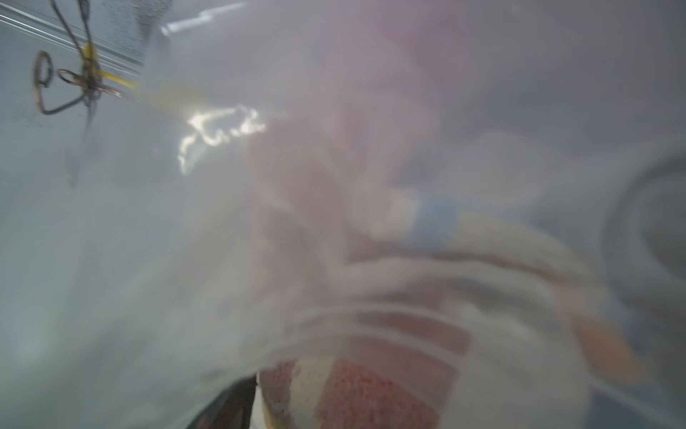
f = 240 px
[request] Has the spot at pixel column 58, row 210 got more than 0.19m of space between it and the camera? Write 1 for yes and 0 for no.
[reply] 1
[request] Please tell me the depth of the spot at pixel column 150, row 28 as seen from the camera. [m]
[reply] 0.422m
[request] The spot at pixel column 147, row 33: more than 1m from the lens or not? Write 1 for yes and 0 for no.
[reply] 0
